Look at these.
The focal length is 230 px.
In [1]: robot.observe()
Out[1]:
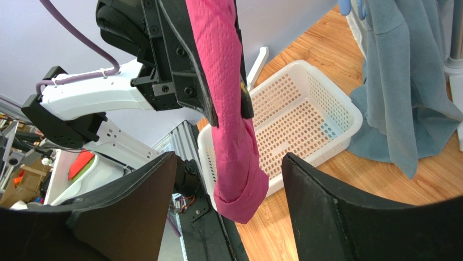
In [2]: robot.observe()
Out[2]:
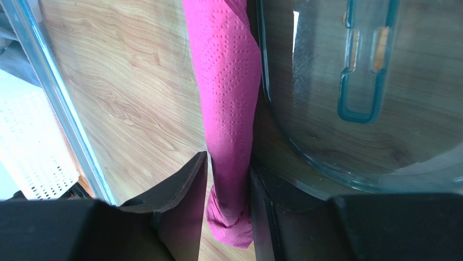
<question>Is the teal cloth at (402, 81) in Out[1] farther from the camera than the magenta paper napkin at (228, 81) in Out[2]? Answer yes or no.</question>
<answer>Yes</answer>
